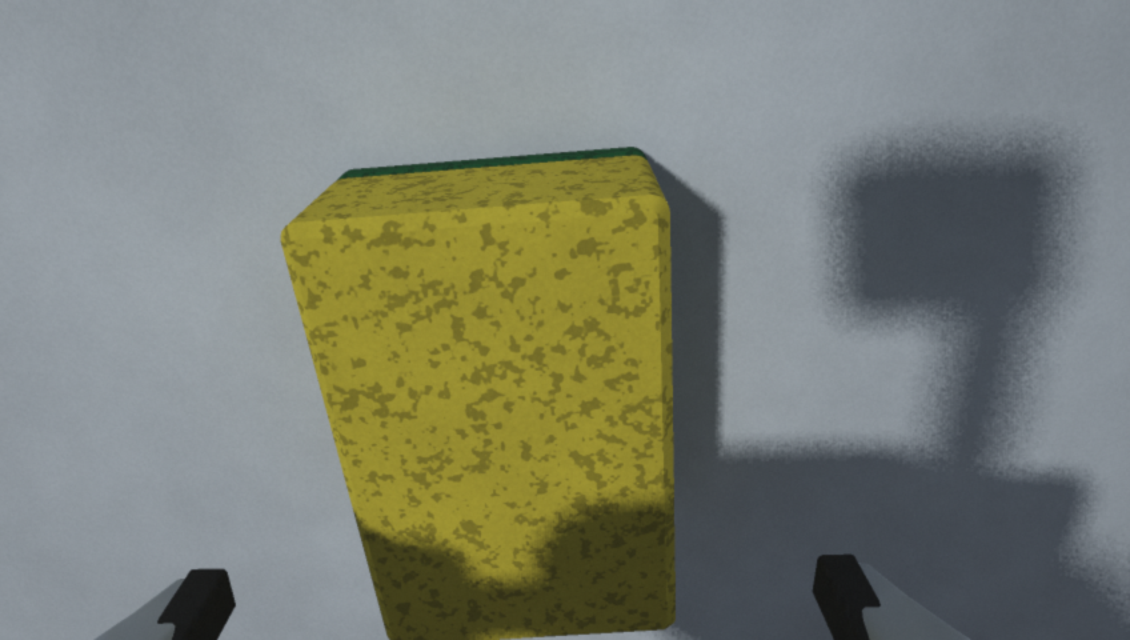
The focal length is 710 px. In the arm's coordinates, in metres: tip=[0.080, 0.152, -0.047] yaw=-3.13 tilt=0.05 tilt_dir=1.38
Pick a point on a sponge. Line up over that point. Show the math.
Sponge: pixel (500, 388)
Spot straight below the gripper: (530, 484)
Gap right in the image ≈ -0.004 m
Gap up in the image ≈ 0.019 m
Image right, in the arm's axes = (cos(yaw), sin(yaw)) = (cos(-3.13), sin(-3.13)) = (-1.000, -0.012)
Image up, in the arm's axes = (-sin(yaw), cos(yaw)) = (0.012, -1.000)
Move = gap right · image right + gap up · image up = -0.004 · (-1.000, -0.012) + 0.019 · (0.012, -1.000) = (0.004, -0.019) m
New position = tip + move = (0.080, 0.152) + (0.004, -0.019) = (0.084, 0.133) m
Length of the move = √(0.004² + (-0.019)²) = 0.019 m
Lined up already (within 0.02 m)? 0.019 < 0.02, so yes
